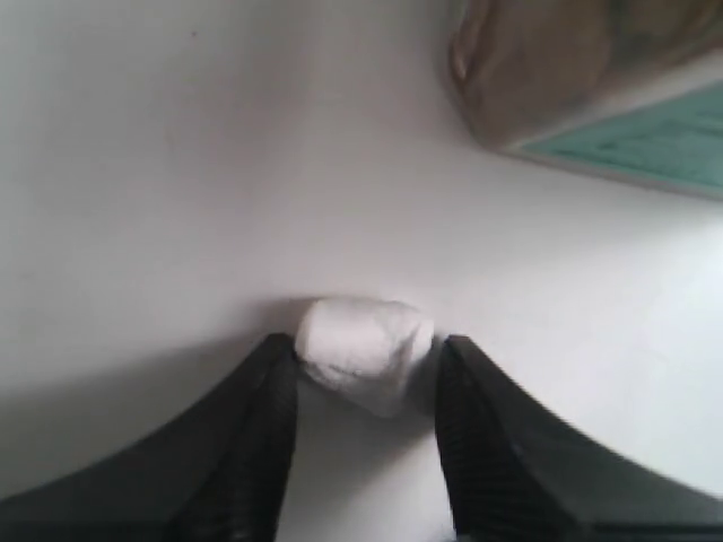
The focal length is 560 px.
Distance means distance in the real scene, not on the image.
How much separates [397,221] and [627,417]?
71mm

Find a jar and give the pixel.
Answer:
(589, 79)

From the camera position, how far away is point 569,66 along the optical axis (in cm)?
7.9

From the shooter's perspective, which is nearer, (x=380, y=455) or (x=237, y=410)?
(x=237, y=410)

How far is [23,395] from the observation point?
13.0cm

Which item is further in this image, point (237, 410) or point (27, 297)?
point (27, 297)

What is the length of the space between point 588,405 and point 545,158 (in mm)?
60

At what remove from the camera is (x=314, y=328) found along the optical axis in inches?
4.39

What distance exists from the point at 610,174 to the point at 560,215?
0.014 meters

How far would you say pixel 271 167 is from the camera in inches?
5.01

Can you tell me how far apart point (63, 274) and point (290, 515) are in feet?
0.250

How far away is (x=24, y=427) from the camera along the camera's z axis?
0.130 metres

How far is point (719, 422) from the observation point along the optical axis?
0.433ft

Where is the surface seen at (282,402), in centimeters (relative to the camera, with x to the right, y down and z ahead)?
(-1.4, 2.8, 10.2)

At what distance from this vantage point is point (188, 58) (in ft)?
0.411

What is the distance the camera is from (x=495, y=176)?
5.05 inches

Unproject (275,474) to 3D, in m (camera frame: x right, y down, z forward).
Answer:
(-0.015, 0.040, 0.098)
